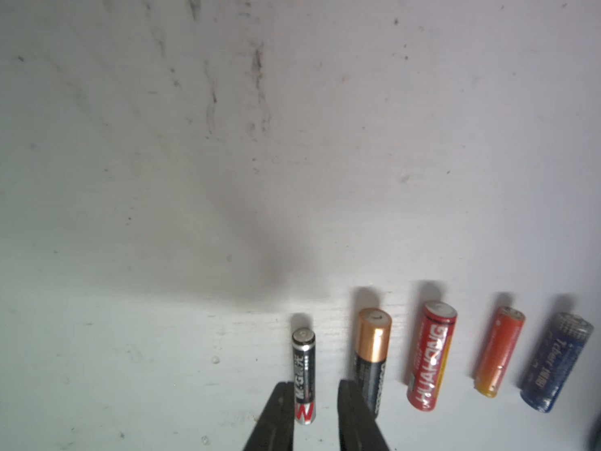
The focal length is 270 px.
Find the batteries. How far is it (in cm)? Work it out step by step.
Location: (433, 358)
Edge pixels: (417, 409), (442, 302)
Span in pixels = sqrt((442 - 417)**2 + (409 - 302)**2) = 110 px
Physical span ~ 4.9 cm
Distance from the camera = focal length * physical span / span in pixels = 270 * 4.9 / 110 = 12.0 cm
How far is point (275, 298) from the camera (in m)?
0.113
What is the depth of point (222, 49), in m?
0.085
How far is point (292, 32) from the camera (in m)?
0.086
